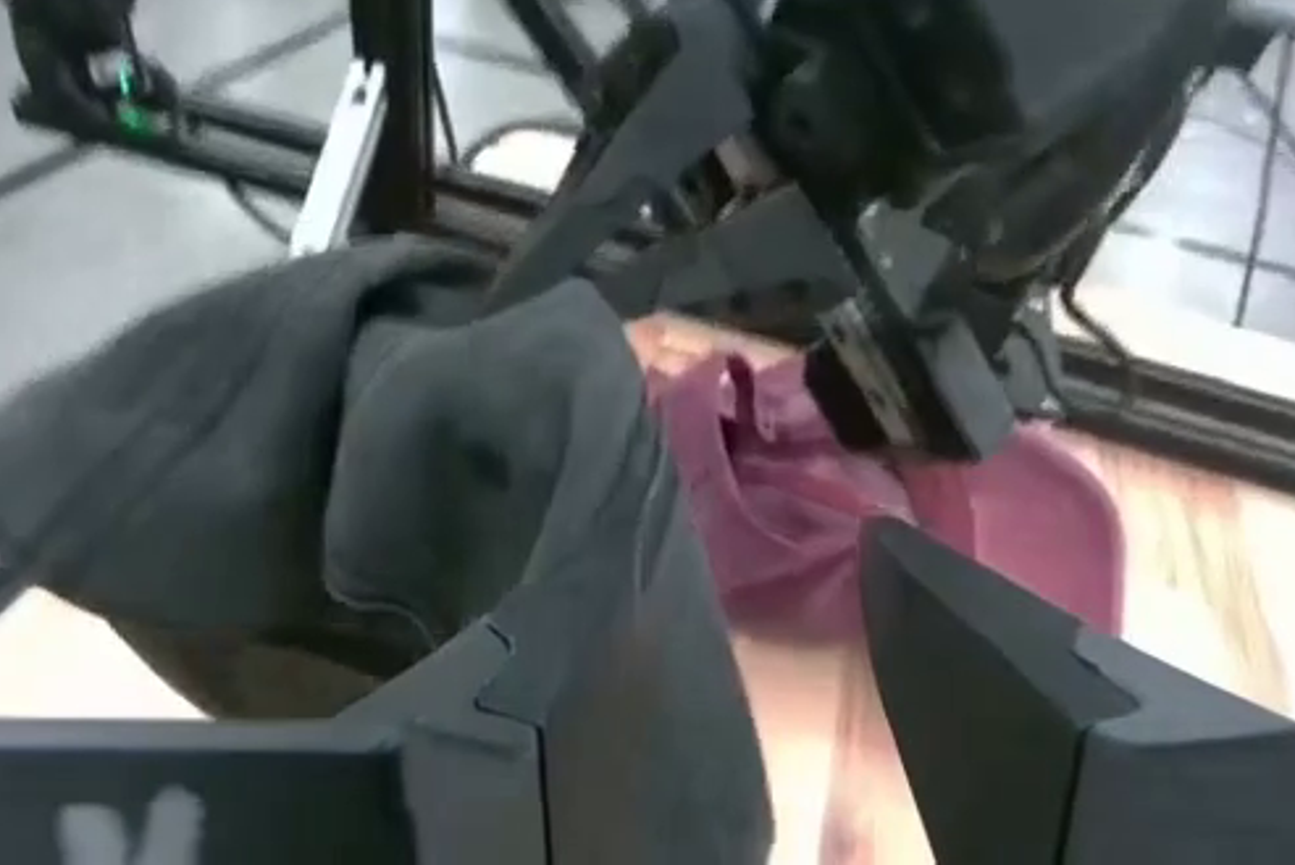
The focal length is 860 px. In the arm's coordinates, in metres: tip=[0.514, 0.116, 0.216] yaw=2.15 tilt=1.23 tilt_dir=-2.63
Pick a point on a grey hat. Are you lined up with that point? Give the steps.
Grey hat: at (432, 487)
Spot straight below the gripper: below the picture
Error right in the picture ≈ -0.046 m
Error up in the picture ≈ 0.031 m
Picture right, in the arm's axes = (cos(yaw), sin(yaw)) = (cos(2.15), sin(2.15)) = (-0.547, 0.837)
Picture up, in the arm's axes = (-sin(yaw), cos(yaw)) = (-0.837, -0.547)
Move = error right × picture right + error up × picture up = -0.046 × (-0.547, 0.837) + 0.031 × (-0.837, -0.547) = (-0.001, -0.055) m
Target = tip + move = (0.514, 0.116) + (-0.001, -0.055) = (0.513, 0.061) m
Distance to move = √((-0.001)² + (-0.055)²) = 0.055 m
Lined up (within 0.02 m)? 0.055 ≥ 0.02, so no
